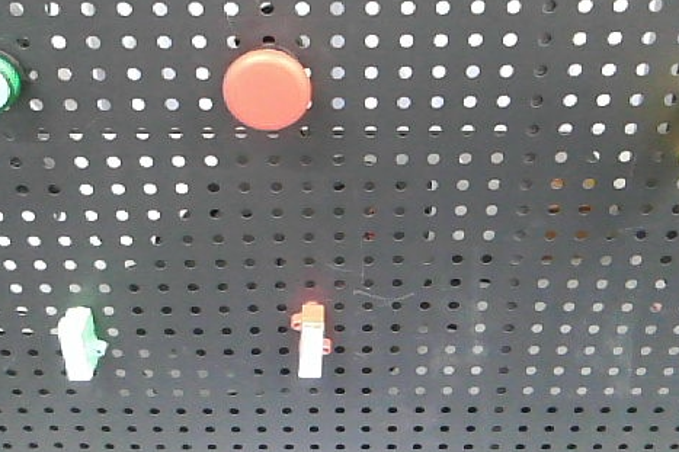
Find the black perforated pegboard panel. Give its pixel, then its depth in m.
(252, 119), 0.319 m
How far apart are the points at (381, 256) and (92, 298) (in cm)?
16.1
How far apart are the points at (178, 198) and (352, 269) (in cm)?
10.0
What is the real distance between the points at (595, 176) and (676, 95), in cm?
5.5
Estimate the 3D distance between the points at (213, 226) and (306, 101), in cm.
9.8
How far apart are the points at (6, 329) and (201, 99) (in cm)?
18.9
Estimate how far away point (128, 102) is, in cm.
33.9
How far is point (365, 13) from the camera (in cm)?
32.2
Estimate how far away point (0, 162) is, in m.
0.354
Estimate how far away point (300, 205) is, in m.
0.367
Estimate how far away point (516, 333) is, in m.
0.408
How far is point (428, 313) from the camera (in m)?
0.400
